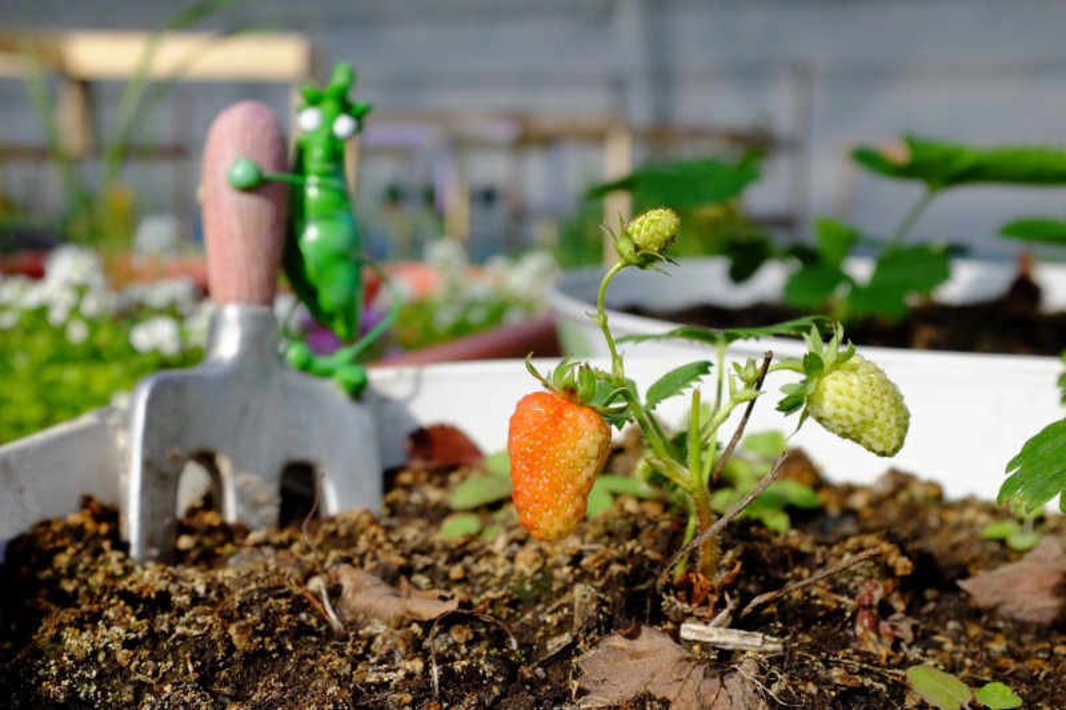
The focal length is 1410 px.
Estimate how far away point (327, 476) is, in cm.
51.1
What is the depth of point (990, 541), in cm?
50.3
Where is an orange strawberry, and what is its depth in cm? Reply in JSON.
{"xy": [554, 461], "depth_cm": 36.8}
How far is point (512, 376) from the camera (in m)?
0.556
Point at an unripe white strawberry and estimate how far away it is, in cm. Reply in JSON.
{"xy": [861, 406], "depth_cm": 37.7}
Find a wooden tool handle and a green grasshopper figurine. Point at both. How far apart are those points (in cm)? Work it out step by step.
Wooden tool handle: at (243, 211), depth ≈ 48.2 cm
Green grasshopper figurine: at (324, 228), depth ≈ 50.3 cm
Offset across the image ≈ 2.5 cm
Depth offset = 50.3 - 48.2 = 2.1 cm
Straight-line distance = √(offset across the image² + depth offset²) = √(2.5² + 2.1²) = 3.3 cm
